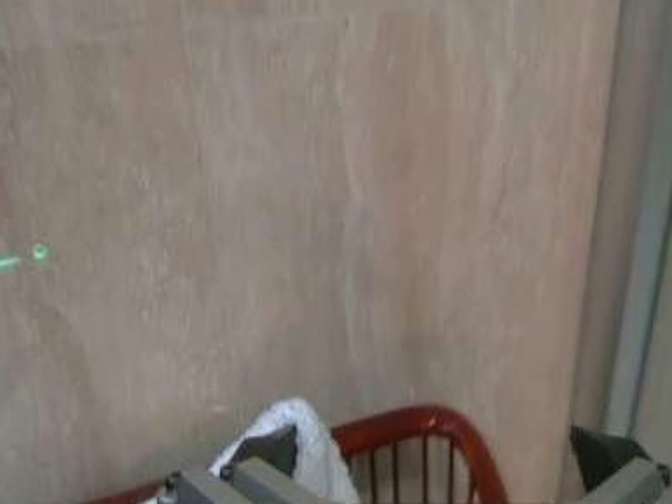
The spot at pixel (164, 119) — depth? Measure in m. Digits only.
0.313

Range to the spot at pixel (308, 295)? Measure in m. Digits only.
0.365

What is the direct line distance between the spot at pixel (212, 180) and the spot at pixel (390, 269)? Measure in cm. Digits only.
11.9

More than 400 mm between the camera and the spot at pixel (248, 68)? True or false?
False.

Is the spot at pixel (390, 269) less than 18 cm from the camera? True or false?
False.

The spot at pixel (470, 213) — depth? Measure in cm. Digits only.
36.8

